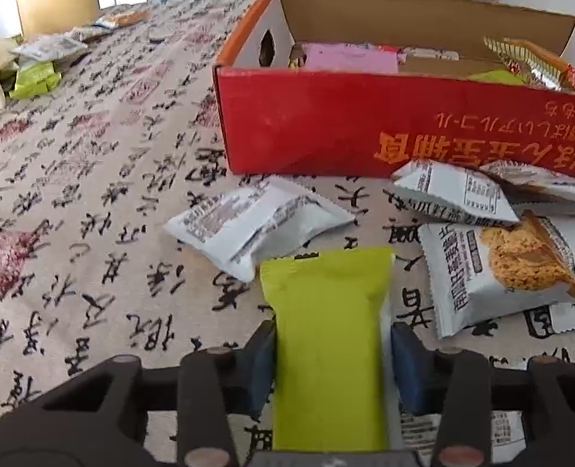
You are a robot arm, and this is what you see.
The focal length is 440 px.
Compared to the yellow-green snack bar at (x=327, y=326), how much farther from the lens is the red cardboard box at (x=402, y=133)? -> 3.6 inches.
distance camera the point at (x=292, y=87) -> 8.3 inches.
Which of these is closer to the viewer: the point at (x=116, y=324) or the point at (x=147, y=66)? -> The point at (x=116, y=324).
